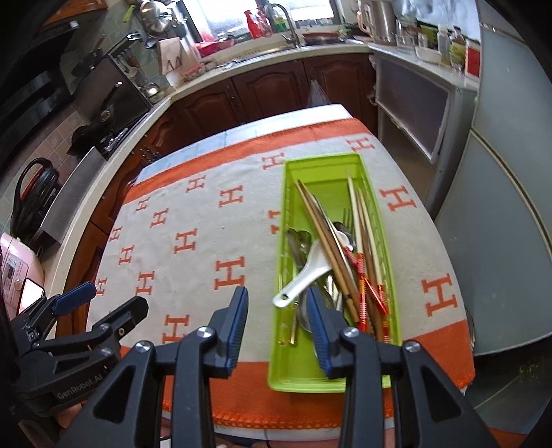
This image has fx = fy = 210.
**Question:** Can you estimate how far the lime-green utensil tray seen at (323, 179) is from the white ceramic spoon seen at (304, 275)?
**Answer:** About 173 millimeters apart.

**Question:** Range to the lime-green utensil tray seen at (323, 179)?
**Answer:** 323 millimeters.

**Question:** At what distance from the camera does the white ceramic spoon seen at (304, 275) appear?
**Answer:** Around 222 millimeters.

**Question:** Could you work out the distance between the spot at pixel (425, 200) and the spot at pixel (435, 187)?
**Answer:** That's roughly 106 millimeters.

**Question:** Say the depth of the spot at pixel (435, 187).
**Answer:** 612 millimeters.

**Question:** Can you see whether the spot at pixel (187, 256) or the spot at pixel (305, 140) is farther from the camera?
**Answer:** That's the spot at pixel (305, 140).

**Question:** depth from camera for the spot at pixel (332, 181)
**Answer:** I'd estimate 319 millimeters.

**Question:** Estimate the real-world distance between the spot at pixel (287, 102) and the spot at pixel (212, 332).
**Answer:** approx 1152 millimeters

